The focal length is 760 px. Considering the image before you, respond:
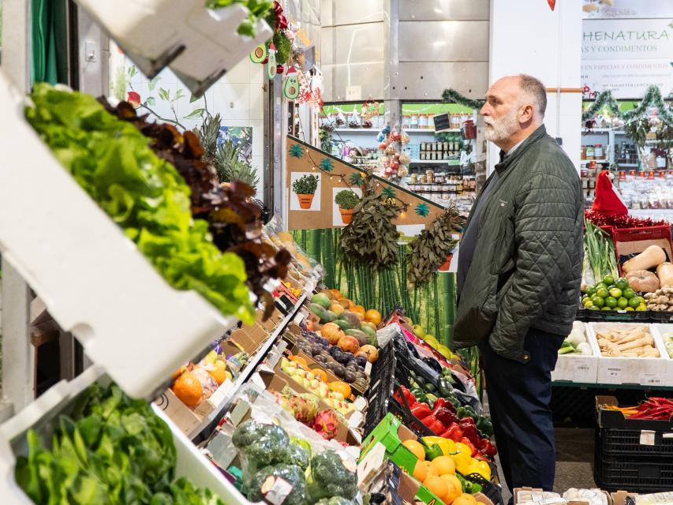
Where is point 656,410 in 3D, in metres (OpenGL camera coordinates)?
(1.93, -0.96, -4.62)

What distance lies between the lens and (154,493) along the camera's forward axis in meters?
1.32

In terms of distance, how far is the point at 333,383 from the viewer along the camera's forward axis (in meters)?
3.89

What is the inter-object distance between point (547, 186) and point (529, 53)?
718 cm

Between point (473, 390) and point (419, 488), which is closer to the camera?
point (419, 488)

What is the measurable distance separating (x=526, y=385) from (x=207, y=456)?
2.04 m

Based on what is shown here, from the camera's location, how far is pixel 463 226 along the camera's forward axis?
19.6ft

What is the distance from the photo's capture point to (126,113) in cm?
128

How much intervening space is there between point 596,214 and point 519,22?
438 centimetres

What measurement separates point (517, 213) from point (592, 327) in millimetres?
2229

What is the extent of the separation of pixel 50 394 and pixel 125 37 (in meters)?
0.57

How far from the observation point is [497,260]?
3.85 metres

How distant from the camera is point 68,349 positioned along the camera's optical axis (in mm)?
1828

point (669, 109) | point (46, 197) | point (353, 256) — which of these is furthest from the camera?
point (669, 109)

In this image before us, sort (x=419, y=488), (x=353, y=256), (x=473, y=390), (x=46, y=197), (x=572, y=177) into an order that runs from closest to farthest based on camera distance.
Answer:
(x=46, y=197)
(x=419, y=488)
(x=572, y=177)
(x=473, y=390)
(x=353, y=256)

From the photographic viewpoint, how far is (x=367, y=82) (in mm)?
12125

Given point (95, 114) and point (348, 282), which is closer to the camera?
point (95, 114)

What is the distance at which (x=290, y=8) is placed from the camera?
6.65 m

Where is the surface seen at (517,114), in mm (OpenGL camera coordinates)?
(947, 725, -4004)

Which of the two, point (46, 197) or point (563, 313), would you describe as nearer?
point (46, 197)

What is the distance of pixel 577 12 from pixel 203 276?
33.6 feet

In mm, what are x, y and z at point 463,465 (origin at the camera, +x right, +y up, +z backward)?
(566, -948, -3408)

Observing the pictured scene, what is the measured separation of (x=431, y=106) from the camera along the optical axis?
1181cm
